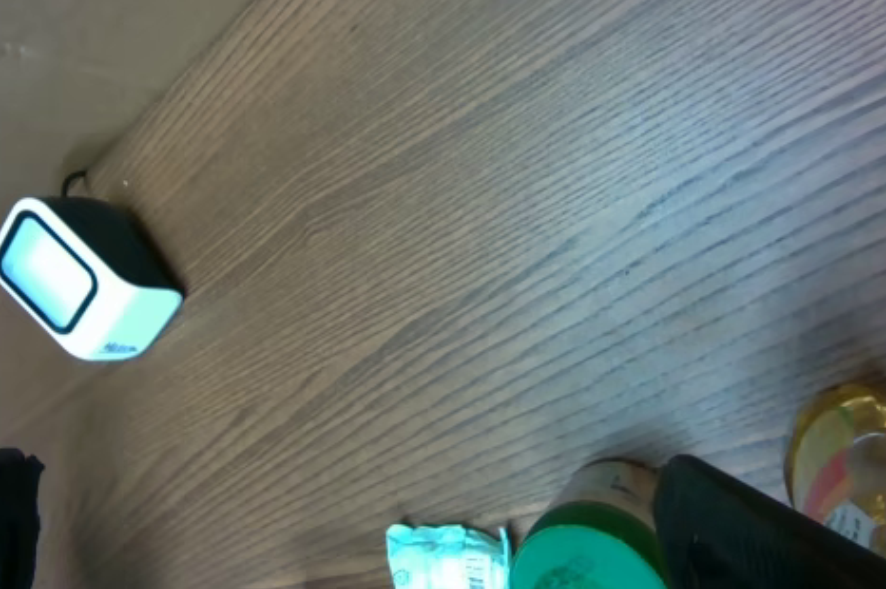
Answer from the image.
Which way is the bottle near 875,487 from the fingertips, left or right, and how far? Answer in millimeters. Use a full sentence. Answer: The lateral shift required before the jaws line up with the bottle near 875,487 is 167 mm right.
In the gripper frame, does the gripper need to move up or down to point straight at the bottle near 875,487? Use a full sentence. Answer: In the gripper frame, the vertical direction toward the bottle near 875,487 is down.
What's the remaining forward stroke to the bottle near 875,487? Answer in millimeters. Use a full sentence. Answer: In the pointing direction, the distance still to close between the jaws and the bottle near 875,487 is 79 mm.
